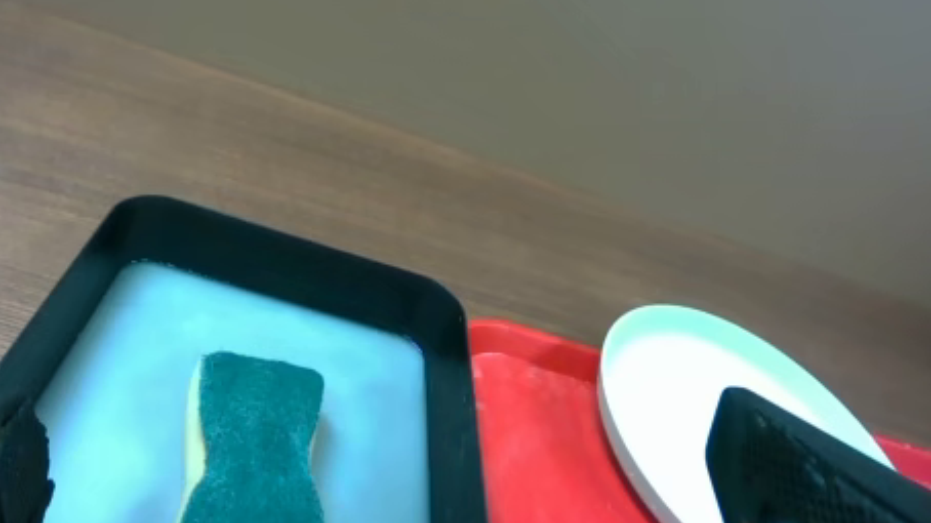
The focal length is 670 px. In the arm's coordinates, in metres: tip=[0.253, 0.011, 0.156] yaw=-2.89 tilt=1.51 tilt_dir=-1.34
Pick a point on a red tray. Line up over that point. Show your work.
Red tray: pixel (567, 509)
Where the gripper would land: below the picture
Error right in the picture ≈ 0.154 m
Error up in the picture ≈ 0.131 m
Picture right, in the arm's axes = (cos(yaw), sin(yaw)) = (cos(-2.89), sin(-2.89)) = (-0.969, -0.249)
Picture up, in the arm's axes = (-sin(yaw), cos(yaw)) = (0.249, -0.969)
Move = error right × picture right + error up × picture up = 0.154 × (-0.969, -0.249) + 0.131 × (0.249, -0.969) = (-0.117, -0.165) m
New position = tip + move = (0.253, 0.011) + (-0.117, -0.165) = (0.136, -0.154) m
Distance to move = √((-0.117)² + (-0.165)²) = 0.202 m
Lined up before moving (within 0.02 m)? 0.202 ≥ 0.02, so no
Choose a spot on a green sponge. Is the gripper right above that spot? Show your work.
Green sponge: pixel (251, 517)
Where the gripper would land: below the picture
Error right in the picture ≈ 0.004 m
Error up in the picture ≈ 0.074 m
Picture right, in the arm's axes = (cos(yaw), sin(yaw)) = (cos(-2.89), sin(-2.89)) = (-0.969, -0.249)
Picture up, in the arm's axes = (-sin(yaw), cos(yaw)) = (0.249, -0.969)
Move = error right × picture right + error up × picture up = 0.004 × (-0.969, -0.249) + 0.074 × (0.249, -0.969) = (0.015, -0.073) m
New position = tip + move = (0.253, 0.011) + (0.015, -0.073) = (0.268, -0.062) m
Distance to move = √(0.015² + (-0.073)²) = 0.075 m
Lined up (within 0.02 m)? 0.075 ≥ 0.02, so no
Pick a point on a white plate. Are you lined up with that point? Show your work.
White plate: pixel (679, 353)
Where the gripper would land: below the picture
Error right in the picture ≈ 0.252 m
Error up in the picture ≈ 0.245 m
Picture right, in the arm's axes = (cos(yaw), sin(yaw)) = (cos(-2.89), sin(-2.89)) = (-0.969, -0.249)
Picture up, in the arm's axes = (-sin(yaw), cos(yaw)) = (0.249, -0.969)
Move = error right × picture right + error up × picture up = 0.252 × (-0.969, -0.249) + 0.245 × (0.249, -0.969) = (-0.183, -0.300) m
New position = tip + move = (0.253, 0.011) + (-0.183, -0.300) = (0.070, -0.289) m
Distance to move = √((-0.183)² + (-0.300)²) = 0.351 m
Lined up (within 0.02 m)? 0.351 ≥ 0.02, so no
